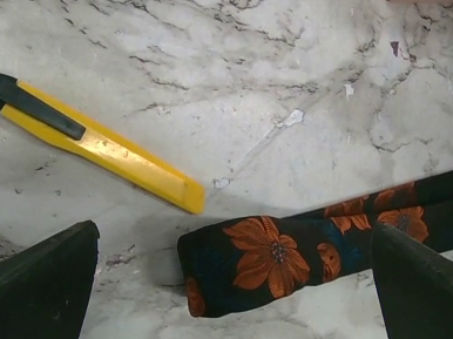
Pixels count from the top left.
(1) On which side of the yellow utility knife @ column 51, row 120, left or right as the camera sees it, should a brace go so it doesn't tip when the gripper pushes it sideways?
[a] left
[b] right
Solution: a
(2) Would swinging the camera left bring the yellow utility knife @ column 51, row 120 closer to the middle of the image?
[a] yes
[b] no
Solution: a
